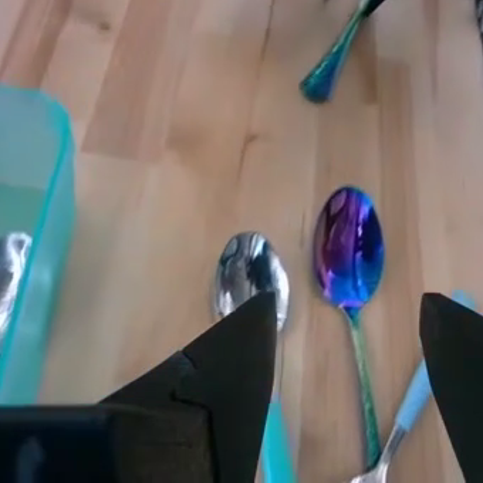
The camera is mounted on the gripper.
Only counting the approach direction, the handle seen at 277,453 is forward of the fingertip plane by 6.4 centimetres.
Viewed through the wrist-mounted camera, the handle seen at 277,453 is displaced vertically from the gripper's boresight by 11.0 centimetres down.
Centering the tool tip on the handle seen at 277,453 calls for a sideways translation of 2.4 centimetres to the left.
